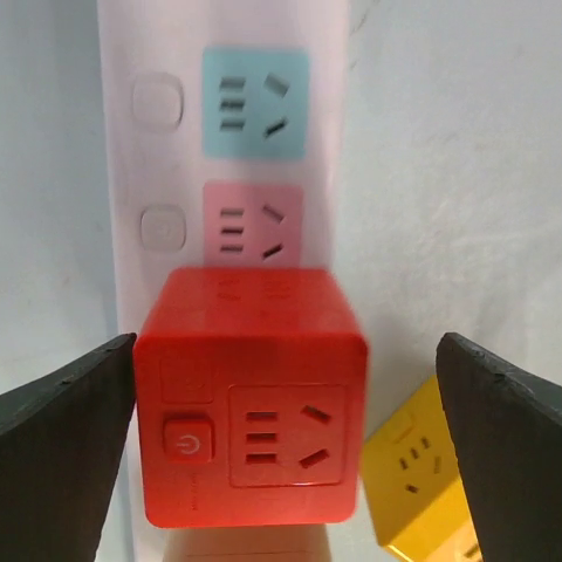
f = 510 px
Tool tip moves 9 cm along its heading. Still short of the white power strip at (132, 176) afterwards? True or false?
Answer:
False
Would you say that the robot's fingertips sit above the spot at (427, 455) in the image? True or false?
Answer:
True
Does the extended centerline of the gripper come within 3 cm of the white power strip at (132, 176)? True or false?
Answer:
False
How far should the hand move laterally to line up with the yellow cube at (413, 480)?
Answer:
5 cm right
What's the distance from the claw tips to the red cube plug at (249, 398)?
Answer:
3 cm
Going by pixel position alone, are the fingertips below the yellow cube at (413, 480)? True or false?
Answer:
False
